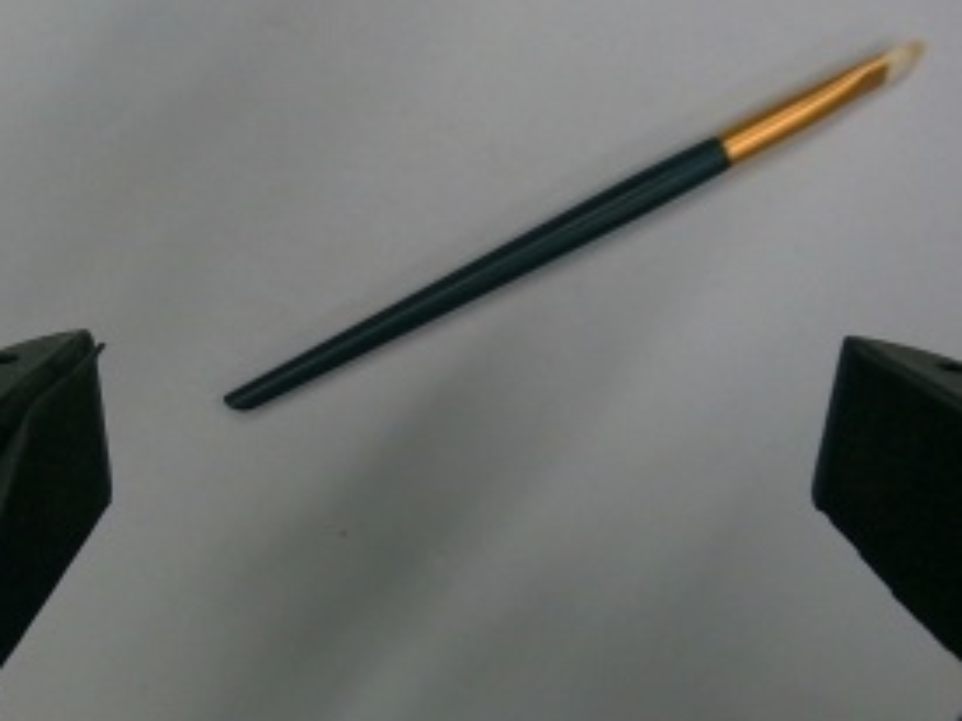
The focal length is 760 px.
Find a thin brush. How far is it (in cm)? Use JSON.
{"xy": [557, 236], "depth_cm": 15.2}
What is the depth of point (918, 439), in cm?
8.0
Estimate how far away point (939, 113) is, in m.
0.151
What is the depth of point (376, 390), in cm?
15.4
